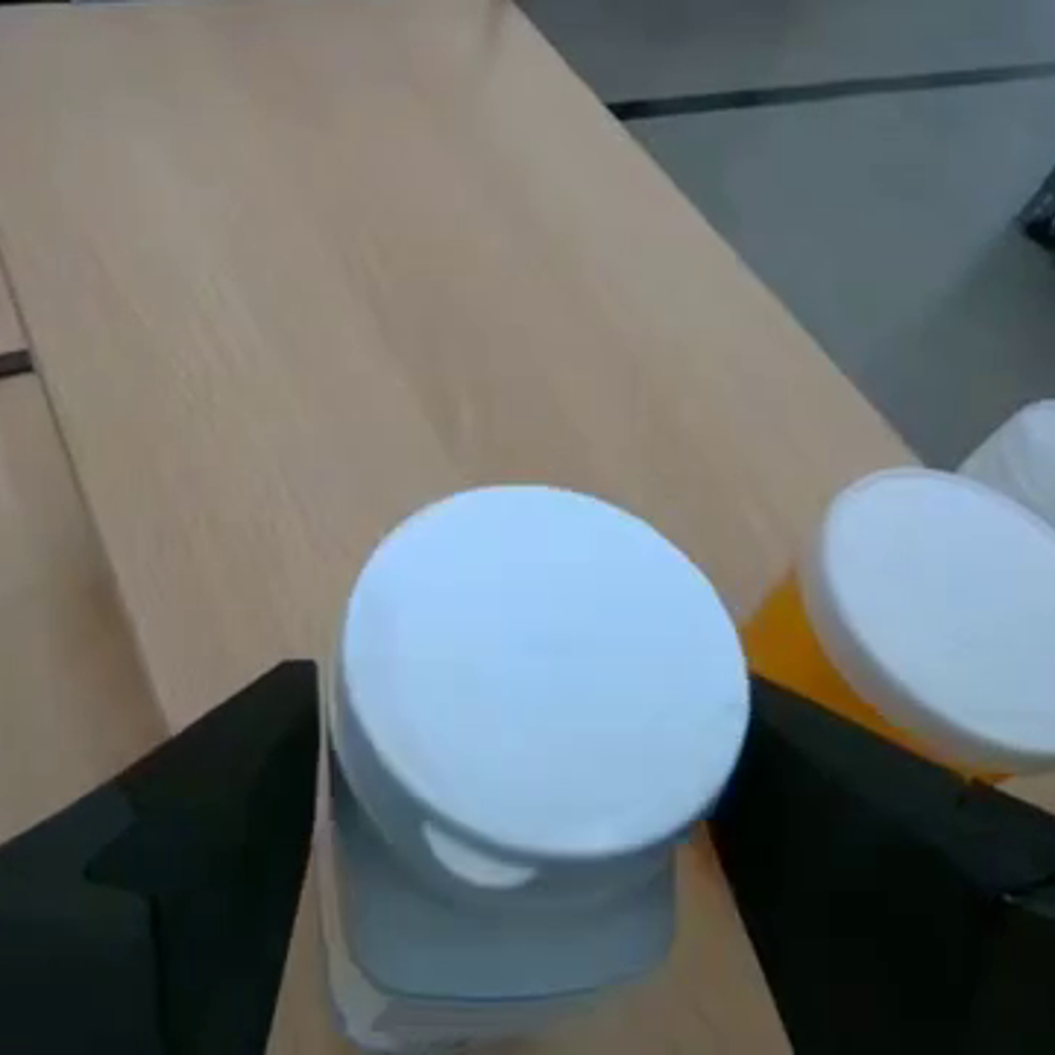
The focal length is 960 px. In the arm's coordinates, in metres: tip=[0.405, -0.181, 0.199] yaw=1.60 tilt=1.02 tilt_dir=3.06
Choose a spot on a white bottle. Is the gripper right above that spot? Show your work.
White bottle: pixel (540, 731)
Spot straight below the gripper: (505, 694)
Gap right in the picture ≈ -0.005 m, ignoring height (the point only appears right of the landing spot because of the viewpoint)
Gap up in the picture ≈ -0.018 m
Picture right, in the arm's axes = (cos(yaw), sin(yaw)) = (cos(1.60), sin(1.60)) = (-0.029, 1.000)
Picture up, in the arm's axes = (-sin(yaw), cos(yaw)) = (-1.000, -0.029)
Move = gap right · picture right + gap up · picture up = -0.005 · (-0.029, 1.000) + (-0.018) · (-1.000, -0.029) = (0.018, -0.004) m
Goal = tip + move = (0.405, -0.181) + (0.018, -0.004) = (0.423, -0.185) m
Length of the move = √(0.018² + (-0.004)²) = 0.018 m
Lined up (within 0.02 m)? 0.018 < 0.02, so yes
